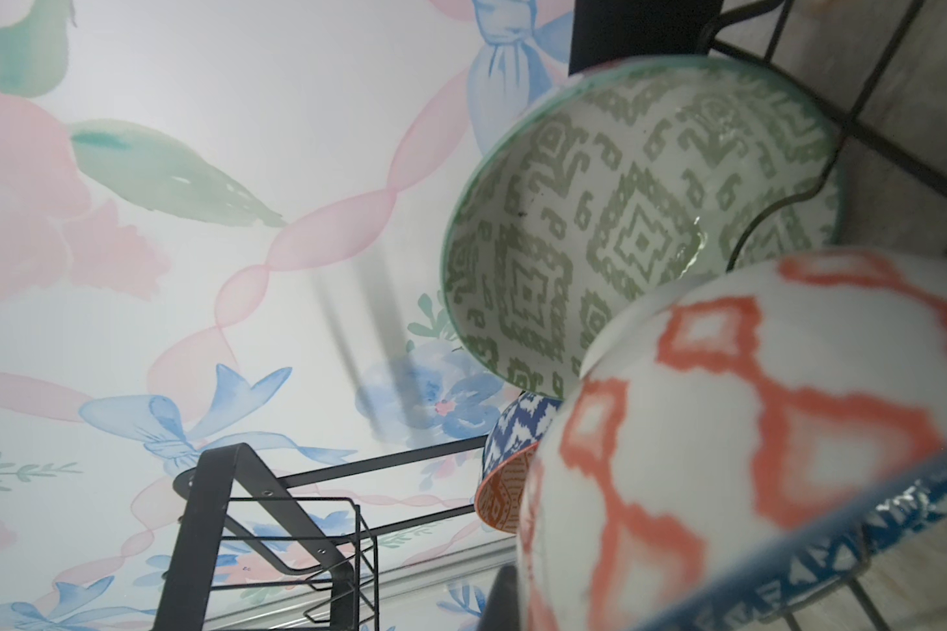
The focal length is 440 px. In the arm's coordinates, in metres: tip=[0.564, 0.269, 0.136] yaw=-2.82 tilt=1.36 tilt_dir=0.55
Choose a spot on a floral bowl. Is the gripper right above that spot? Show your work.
Floral bowl: pixel (617, 195)
Where the gripper would land: (938, 489)
Gap right in the picture ≈ -0.112 m
Gap up in the picture ≈ 0.034 m
Picture right, in the arm's axes = (cos(yaw), sin(yaw)) = (cos(-2.82), sin(-2.82)) = (-0.949, -0.316)
Picture up, in the arm's axes = (-sin(yaw), cos(yaw)) = (0.316, -0.949)
Move = gap right × picture right + gap up × picture up = -0.112 × (-0.949, -0.316) + 0.034 × (0.316, -0.949) = (0.117, 0.003) m
New position = tip + move = (0.564, 0.269) + (0.117, 0.003) = (0.681, 0.272) m
Distance to move = √(0.117² + 0.003²) = 0.117 m
Lined up (within 0.02 m)? 0.117 ≥ 0.02, so no
